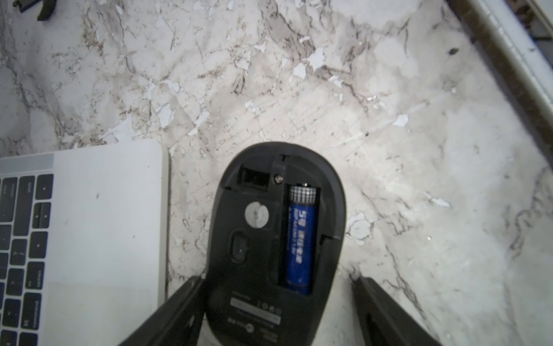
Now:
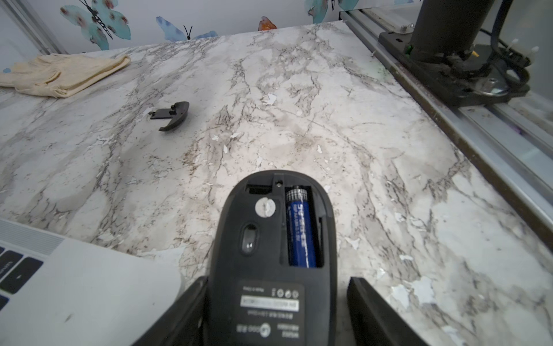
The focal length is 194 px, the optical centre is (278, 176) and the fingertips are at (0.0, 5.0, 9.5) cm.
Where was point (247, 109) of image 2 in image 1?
out of view
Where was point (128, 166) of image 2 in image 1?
[40, 76]
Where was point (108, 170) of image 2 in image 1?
[25, 89]
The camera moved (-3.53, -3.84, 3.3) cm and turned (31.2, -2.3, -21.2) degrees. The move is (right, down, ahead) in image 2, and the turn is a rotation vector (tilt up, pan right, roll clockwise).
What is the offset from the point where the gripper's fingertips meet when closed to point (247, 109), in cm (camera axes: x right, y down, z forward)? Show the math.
Match in image 1: out of view, so can't triangulate
Depth by eye ≈ 22.2 cm
Right of the camera ≈ -3.6 cm
Down from the camera ≈ -7.1 cm
Offset = (right, down, depth) - fingertips = (-3.6, -7.1, 22.2) - (0.0, 5.0, 9.5) = (-3.6, -12.1, 12.7) cm
Between the fingers? no
